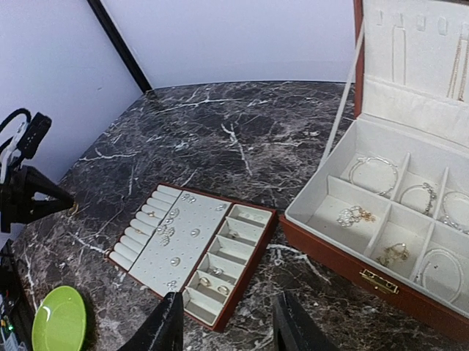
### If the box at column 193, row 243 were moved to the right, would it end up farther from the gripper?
Nope.

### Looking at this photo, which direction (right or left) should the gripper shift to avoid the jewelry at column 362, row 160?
Left.

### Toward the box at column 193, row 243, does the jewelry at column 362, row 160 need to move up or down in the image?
Down.

